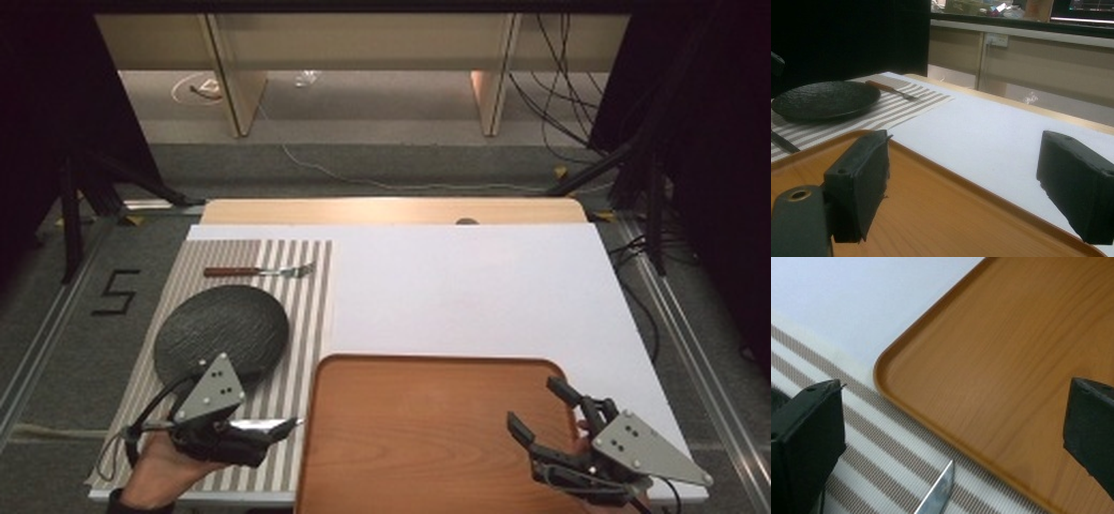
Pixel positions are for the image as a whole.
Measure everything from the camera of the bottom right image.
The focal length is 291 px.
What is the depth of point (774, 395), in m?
0.22
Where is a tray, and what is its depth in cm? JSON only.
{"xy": [1082, 313], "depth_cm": 26.8}
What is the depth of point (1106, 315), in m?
0.26
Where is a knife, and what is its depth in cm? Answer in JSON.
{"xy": [930, 509], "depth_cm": 18.2}
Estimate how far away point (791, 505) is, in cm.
6.6
